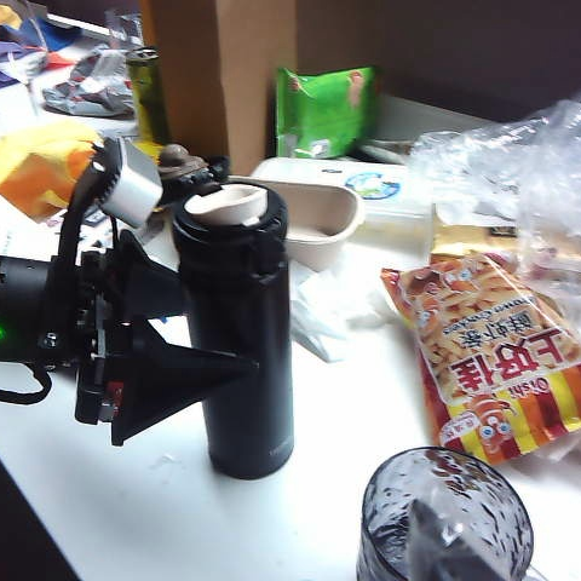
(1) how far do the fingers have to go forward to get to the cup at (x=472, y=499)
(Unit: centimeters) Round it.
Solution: 13 centimeters
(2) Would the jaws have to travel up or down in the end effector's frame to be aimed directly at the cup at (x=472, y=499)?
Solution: down
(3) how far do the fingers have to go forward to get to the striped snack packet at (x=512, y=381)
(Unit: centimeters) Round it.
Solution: 23 centimeters
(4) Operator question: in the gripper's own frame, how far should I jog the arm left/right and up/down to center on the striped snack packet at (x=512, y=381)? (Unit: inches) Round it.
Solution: right: 7 inches and down: 7 inches
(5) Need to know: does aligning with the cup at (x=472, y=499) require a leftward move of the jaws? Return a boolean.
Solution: false
